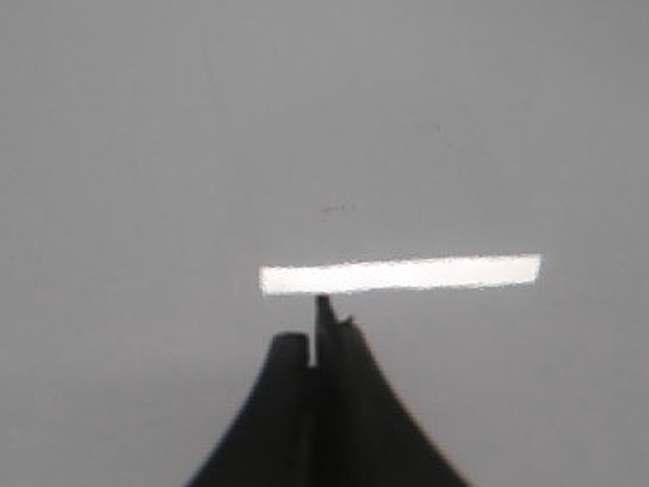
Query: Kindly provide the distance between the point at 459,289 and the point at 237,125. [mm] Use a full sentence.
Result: Taking depth into account, the point at 459,289 and the point at 237,125 are 110 mm apart.
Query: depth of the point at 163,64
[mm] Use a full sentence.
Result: The image puts the point at 163,64 at a depth of 346 mm.
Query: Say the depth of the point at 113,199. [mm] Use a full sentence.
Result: The z-distance from the camera to the point at 113,199 is 340 mm.
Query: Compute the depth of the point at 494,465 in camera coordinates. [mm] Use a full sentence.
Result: The point at 494,465 has a depth from the camera of 328 mm.
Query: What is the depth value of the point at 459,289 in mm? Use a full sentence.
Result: The camera's distance to the point at 459,289 comes out to 335 mm.
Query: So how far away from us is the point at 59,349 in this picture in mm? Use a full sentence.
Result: The point at 59,349 lies at roughly 334 mm from the camera.
